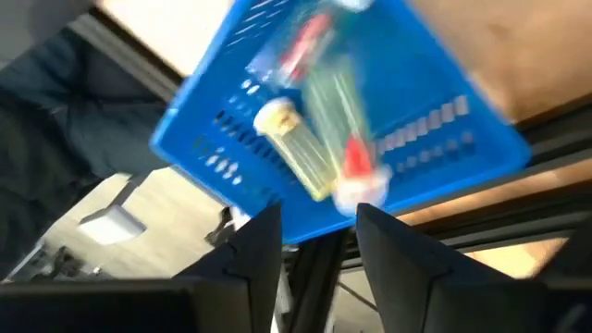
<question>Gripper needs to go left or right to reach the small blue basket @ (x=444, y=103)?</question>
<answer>Right.</answer>
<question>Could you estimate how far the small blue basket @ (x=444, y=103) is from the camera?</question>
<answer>15.6 centimetres.</answer>
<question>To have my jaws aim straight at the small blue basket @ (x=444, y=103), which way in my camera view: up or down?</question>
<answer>Up.</answer>
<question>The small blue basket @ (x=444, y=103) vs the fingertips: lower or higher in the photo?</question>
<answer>Higher.</answer>
